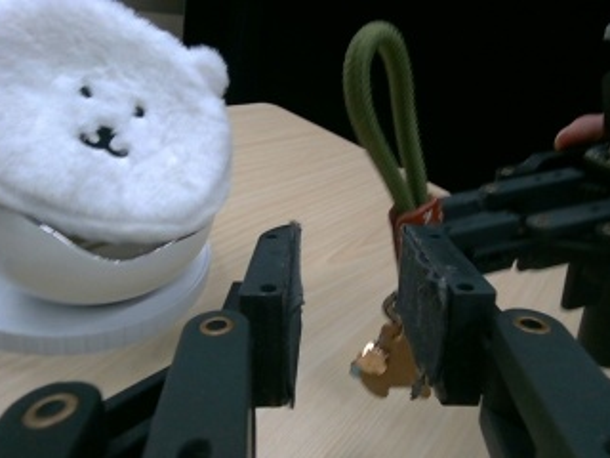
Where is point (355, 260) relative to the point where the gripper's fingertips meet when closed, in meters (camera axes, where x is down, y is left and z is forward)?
(0.021, -0.033, 0.263)

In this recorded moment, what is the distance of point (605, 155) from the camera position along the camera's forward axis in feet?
0.59

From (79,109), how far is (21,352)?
0.439 ft

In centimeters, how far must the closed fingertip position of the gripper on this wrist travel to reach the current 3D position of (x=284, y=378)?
4.3

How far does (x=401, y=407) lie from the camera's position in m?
0.25

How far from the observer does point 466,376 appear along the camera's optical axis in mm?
76

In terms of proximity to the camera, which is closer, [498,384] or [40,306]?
[498,384]

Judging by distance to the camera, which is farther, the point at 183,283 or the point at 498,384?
the point at 183,283

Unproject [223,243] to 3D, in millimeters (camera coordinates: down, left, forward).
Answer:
(12, 68, 352)

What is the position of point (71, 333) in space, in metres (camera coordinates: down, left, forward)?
(0.057, 0.127, 0.228)

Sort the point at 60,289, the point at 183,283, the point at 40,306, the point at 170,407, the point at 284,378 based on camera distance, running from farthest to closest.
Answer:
the point at 183,283 > the point at 40,306 > the point at 60,289 > the point at 284,378 > the point at 170,407

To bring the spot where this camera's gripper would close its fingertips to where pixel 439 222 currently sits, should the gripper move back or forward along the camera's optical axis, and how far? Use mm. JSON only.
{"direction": "forward", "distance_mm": 46}

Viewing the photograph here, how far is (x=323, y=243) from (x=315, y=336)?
118 mm

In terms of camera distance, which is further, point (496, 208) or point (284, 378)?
point (496, 208)

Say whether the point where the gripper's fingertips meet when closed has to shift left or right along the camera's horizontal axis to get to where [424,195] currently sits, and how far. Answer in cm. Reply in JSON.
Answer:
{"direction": "right", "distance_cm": 3.2}

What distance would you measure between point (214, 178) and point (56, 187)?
0.08m

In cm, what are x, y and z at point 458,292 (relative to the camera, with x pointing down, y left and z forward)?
(1.1, -2.7, 7.1)

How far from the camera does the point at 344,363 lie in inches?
10.75

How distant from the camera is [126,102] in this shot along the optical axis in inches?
8.82

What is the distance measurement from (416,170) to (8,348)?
0.23m

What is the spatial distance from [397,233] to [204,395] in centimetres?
11.7

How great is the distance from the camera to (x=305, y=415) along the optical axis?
235 mm

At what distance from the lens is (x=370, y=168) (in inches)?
22.41

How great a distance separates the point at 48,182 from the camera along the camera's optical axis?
0.604ft

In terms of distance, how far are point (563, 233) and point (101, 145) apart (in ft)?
0.69

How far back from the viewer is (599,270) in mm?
148

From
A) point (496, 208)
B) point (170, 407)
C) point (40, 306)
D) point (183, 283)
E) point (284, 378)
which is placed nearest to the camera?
point (170, 407)
